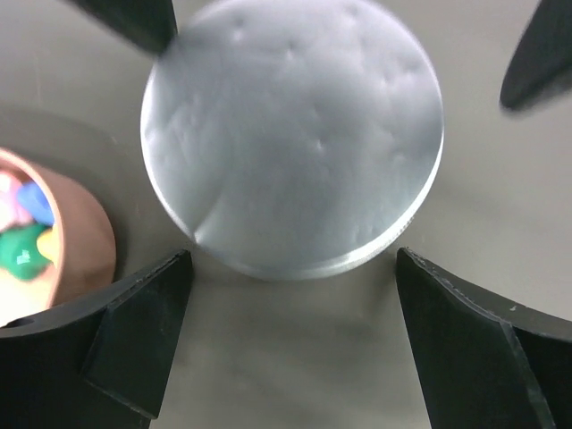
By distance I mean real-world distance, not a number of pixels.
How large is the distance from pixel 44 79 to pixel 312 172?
15.3 cm

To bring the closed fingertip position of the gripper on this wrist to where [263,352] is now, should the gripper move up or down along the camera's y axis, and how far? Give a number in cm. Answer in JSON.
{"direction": "down", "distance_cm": 3.9}

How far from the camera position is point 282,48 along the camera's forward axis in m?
0.10

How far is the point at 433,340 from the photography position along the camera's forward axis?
0.11 meters

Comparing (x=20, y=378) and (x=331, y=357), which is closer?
(x=20, y=378)

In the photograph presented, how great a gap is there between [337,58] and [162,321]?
9.9 centimetres

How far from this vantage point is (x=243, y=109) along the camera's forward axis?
0.308ft

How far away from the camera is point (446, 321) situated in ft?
0.33

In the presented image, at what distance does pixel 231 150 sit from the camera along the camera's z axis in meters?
0.09

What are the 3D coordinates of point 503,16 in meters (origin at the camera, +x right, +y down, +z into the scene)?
(0.104, -0.097, 0.168)

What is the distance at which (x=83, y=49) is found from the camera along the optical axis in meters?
0.17

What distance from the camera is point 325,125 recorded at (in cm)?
9.3

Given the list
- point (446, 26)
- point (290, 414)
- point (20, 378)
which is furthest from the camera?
point (446, 26)

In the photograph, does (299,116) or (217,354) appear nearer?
(299,116)

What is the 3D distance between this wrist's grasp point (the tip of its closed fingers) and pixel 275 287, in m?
0.01

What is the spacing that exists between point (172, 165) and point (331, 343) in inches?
3.94

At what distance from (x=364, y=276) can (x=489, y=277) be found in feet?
0.18

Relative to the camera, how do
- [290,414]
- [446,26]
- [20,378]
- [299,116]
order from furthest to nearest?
[446,26]
[290,414]
[299,116]
[20,378]

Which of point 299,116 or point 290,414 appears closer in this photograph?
point 299,116

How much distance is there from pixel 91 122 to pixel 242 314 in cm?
11.3

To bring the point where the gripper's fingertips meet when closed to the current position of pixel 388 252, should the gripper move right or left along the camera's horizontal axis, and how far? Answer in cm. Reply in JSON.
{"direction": "right", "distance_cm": 4.2}

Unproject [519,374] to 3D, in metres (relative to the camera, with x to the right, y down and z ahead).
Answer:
(0.045, 0.031, 0.067)

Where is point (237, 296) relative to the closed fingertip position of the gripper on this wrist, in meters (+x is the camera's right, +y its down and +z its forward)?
(-0.024, 0.016, 0.003)

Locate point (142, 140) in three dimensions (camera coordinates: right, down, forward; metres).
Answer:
(-0.041, -0.021, 0.096)

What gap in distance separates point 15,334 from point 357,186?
0.255 ft

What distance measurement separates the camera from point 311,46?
0.315 ft

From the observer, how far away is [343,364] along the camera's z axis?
0.15m
